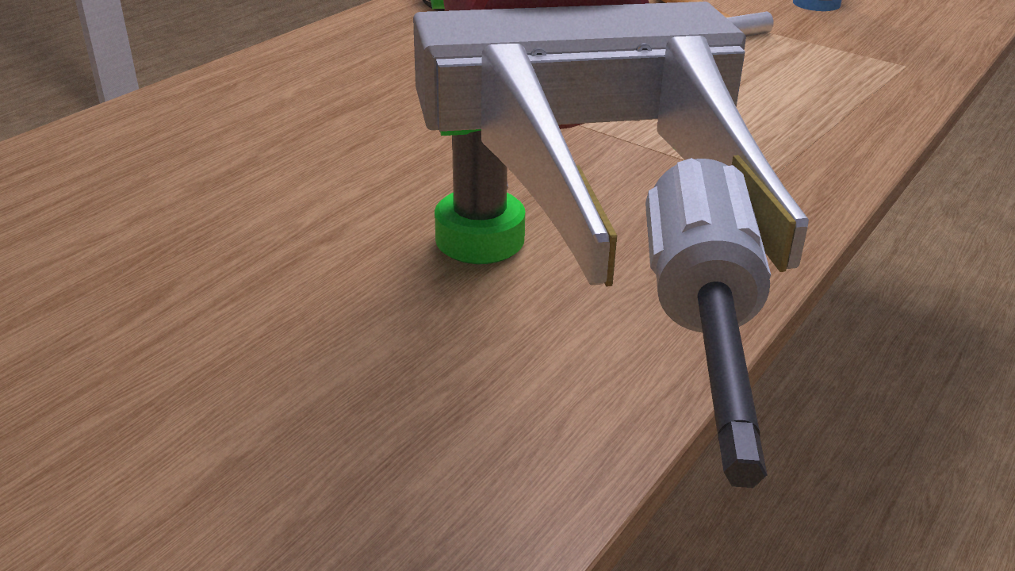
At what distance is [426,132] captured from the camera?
100.5 cm

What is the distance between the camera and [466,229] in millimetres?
781

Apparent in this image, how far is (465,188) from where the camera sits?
2.551ft

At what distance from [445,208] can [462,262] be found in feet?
0.152

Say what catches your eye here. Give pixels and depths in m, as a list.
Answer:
- screwdriver [712,285]: 0.208 m

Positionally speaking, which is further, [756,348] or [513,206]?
[513,206]

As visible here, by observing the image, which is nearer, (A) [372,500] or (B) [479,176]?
(A) [372,500]

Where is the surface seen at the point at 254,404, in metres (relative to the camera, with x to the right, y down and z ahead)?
(-0.170, 0.080, 0.655)

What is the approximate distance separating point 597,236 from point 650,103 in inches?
4.28

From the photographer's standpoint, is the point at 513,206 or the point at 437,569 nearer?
the point at 437,569

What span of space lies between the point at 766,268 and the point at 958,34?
4.025 ft

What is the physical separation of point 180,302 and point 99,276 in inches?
3.23

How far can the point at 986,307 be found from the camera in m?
2.276

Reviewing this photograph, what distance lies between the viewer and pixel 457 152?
2.511 ft

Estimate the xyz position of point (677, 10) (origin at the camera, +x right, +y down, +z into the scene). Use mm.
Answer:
(58, -94, 333)

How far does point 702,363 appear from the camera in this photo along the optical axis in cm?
69.6

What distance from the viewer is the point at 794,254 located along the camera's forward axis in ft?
0.756

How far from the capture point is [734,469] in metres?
0.165
